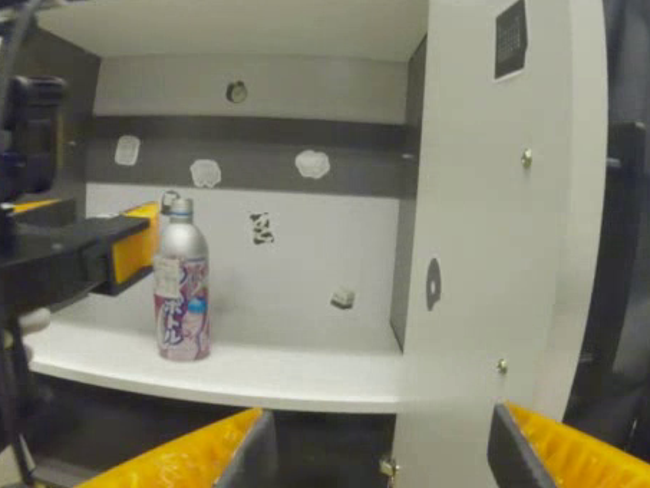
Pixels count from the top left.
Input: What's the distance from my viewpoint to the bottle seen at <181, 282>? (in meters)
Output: 0.479 meters
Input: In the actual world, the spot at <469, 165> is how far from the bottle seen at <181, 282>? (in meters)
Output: 0.343 meters
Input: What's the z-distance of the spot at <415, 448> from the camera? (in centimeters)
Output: 34.8 centimeters
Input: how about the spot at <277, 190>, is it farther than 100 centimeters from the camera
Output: No
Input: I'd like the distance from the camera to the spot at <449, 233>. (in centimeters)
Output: 29.3 centimeters
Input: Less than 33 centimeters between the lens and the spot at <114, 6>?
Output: No
